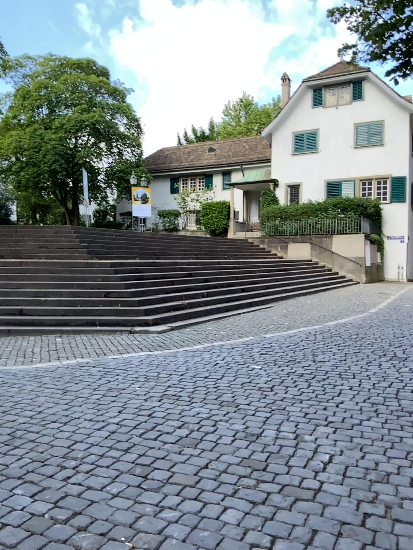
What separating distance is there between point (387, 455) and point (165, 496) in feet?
5.07

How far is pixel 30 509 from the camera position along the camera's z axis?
8.36ft

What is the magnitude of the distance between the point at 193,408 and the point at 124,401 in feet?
2.32

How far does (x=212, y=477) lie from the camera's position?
2.88 metres

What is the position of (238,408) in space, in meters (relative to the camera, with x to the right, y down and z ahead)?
(0.29, 1.24, 4.20)

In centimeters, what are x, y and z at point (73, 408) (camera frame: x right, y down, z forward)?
(-125, 125, 423)

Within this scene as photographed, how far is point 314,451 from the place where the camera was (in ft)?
10.6

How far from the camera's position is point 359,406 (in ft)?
13.5

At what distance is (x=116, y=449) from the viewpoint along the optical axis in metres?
3.31

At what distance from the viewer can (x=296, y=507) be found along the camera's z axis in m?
2.54

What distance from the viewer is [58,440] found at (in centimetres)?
349

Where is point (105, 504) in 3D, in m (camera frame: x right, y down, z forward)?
(-0.58, 1.31, 2.59)

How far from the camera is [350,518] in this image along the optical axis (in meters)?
2.43

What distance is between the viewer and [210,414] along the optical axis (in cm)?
402
